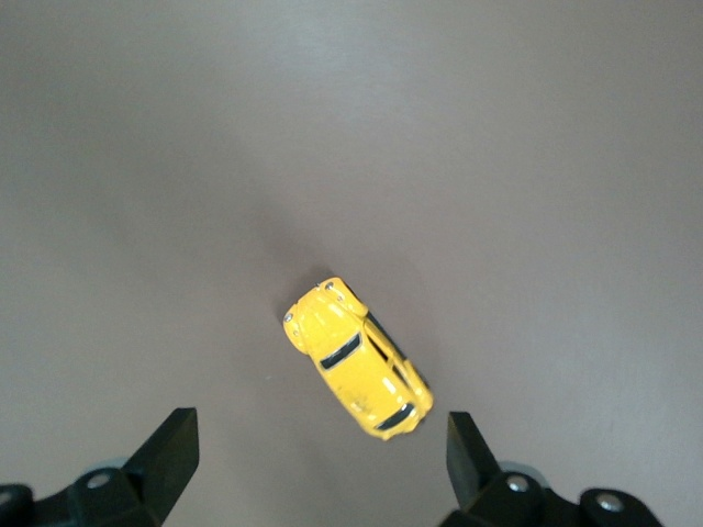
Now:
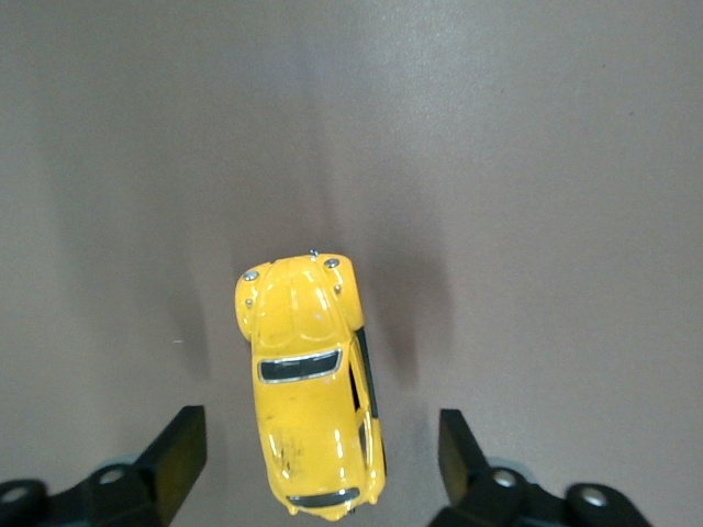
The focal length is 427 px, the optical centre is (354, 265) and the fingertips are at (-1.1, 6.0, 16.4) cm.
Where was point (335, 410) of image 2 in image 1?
[372, 365]
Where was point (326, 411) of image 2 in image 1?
[368, 369]
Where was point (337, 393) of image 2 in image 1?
[369, 356]
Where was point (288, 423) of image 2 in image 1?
[351, 385]
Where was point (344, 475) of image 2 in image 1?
[401, 400]
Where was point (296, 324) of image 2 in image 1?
[327, 331]
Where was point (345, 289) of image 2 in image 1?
[344, 296]
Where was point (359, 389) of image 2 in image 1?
[382, 347]
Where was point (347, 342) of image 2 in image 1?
[361, 325]
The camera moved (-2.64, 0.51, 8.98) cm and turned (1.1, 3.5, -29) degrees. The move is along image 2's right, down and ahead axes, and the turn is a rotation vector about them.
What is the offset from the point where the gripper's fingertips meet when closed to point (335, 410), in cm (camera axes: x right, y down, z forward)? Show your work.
Same point in image 1: (372, 365)
Lens distortion: small
Corrected for the turn = (372, 365) rotated by (-1.1, -3.5, 29) degrees = (294, 363)
Shift in y = 363 − 410 = -47 px
Pixels from centre = 363 − 265 = 98 px
Depth = (focal length × move down − pixels from centre × move ahead) / shift = (427 × 0.51 − 98 × 8.98) / (-47) = (217.77 − 880.04) / (-47) = -662.27 / (-47) = 14.1 cm
Right of the camera = (x − centre x) × depth / focal length = (335 − 354) × 14.1 / 427 = -0.6 cm
Down from the camera = (y − centre y) × depth / focal length = (410 − 265) × 14.1 / 427 = 4.8 cm
Offset = (right, down, depth) − fingertips = (-0.6, 4.8, 14.1) − (-1.1, 6.0, 16.4) = (0.5, -1.2, -2.3) cm
Between the fingers? maybe
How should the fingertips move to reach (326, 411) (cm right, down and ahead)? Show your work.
Same point in image 1: (368, 369)
Lens distortion: small
Corrected for the turn = (368, 369) rotated by (-1.1, -3.5, 29) degrees = (288, 365)
Shift in y = 365 − 411 = -46 px
Pixels from centre = 365 − 265 = 100 px
Depth = (focal length × move down − pixels from centre × move ahead) / shift = (427 × 0.51 − 100 × 8.98) / (-46) = (217.77 − 898) / (-46) = -680.23 / (-46) = 14.8 cm
Right of the camera = (x − centre x) × depth / focal length = (326 − 354) × 14.8 / 427 = -1.0 cm
Down from the camera = (y − centre y) × depth / focal length = (411 − 265) × 14.8 / 427 = 5.1 cm
Offset = (right, down, depth) − fingertips = (-1.0, 5.1, 14.8) − (-1.1, 6.0, 16.4) = (0.1, -0.9, -1.6) cm
Between the fingers? maybe
